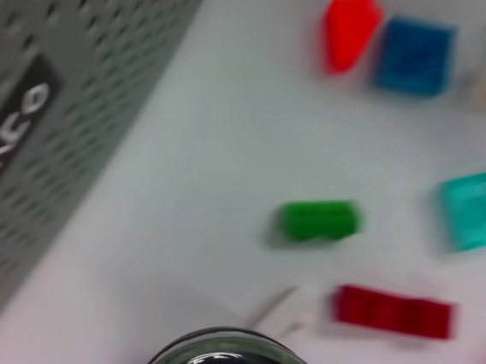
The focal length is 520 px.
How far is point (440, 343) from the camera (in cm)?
23.6
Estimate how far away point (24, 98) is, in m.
0.141
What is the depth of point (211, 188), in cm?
25.0
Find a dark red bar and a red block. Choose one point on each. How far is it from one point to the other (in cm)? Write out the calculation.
Dark red bar: at (392, 311), depth ≈ 23.1 cm
Red block: at (350, 29), depth ≈ 25.9 cm
Offset across the image ≈ 13.2 cm
Depth offset = 25.9 − 23.1 = 2.8 cm
Total distance = √(offset across the image² + depth offset²) = √(13.2² + 2.8²) = 13.5 cm
